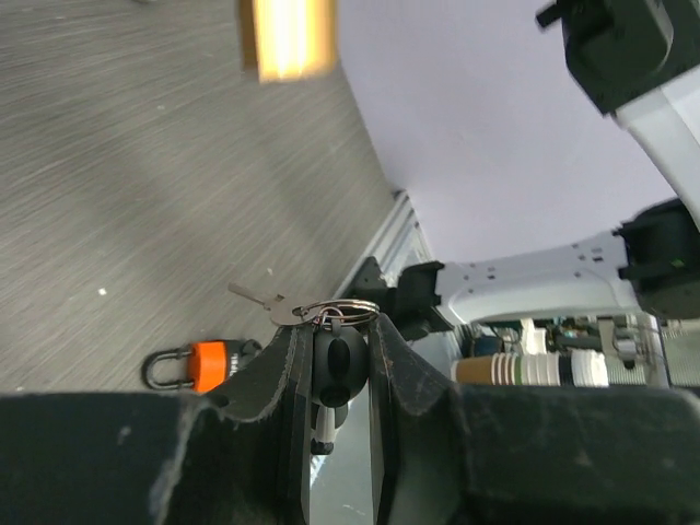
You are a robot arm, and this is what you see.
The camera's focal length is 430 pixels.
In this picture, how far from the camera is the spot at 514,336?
1168 millimetres
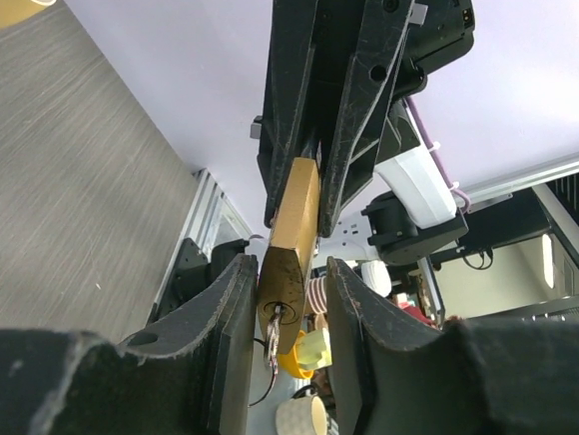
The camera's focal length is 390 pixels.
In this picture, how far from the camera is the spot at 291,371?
901 millimetres
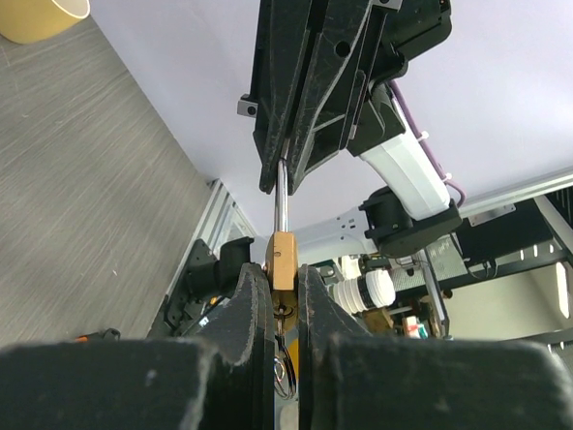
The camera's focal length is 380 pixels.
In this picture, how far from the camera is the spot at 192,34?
729 millimetres
